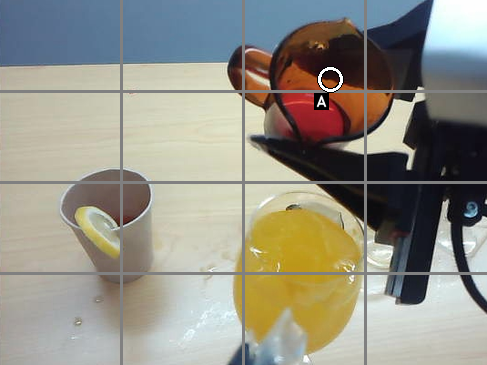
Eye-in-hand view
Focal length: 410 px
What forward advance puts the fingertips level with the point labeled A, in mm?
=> 147 millimeters
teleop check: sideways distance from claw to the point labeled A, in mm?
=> 27 millimeters to the right
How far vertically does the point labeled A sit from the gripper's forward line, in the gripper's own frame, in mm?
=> 29 millimeters up
